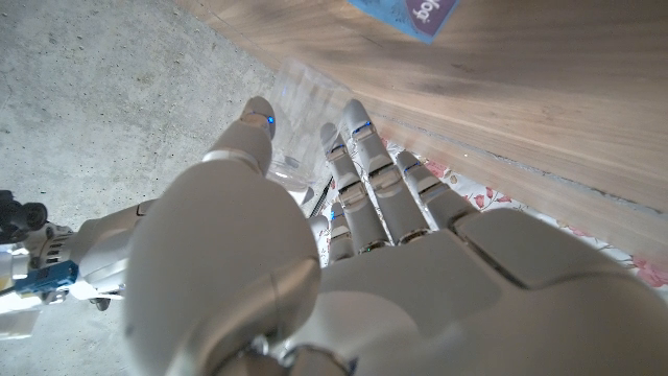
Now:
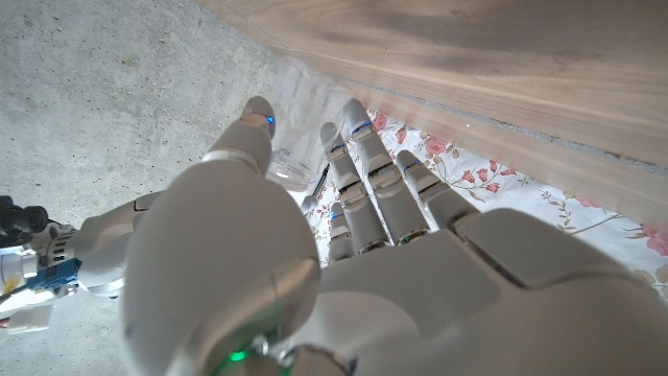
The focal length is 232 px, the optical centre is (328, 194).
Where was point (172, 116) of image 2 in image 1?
[180, 131]
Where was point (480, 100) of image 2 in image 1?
[478, 135]
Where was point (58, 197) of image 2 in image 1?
[61, 206]
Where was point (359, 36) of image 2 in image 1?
[368, 72]
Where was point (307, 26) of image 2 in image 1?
[318, 59]
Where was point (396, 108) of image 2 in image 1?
[396, 133]
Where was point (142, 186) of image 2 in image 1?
[145, 197]
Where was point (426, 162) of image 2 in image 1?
hidden
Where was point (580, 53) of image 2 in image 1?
[564, 109]
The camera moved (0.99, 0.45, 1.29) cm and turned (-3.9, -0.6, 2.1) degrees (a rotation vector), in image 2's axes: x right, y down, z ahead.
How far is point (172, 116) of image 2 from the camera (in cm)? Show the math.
Match in image 1: (180, 131)
Lens distortion: small
Corrected for the turn = (180, 131) rotated by (3.9, 0.6, -2.1) degrees = (178, 120)
Shift in x = 178 − 172 = 6 px, too small to triangulate
Estimated depth ≈ 63.5 cm
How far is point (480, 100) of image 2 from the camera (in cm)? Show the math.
Match in image 1: (478, 135)
Lens distortion: small, but non-square pixels can throw off triangulation
Estimated depth ≈ 22.0 cm
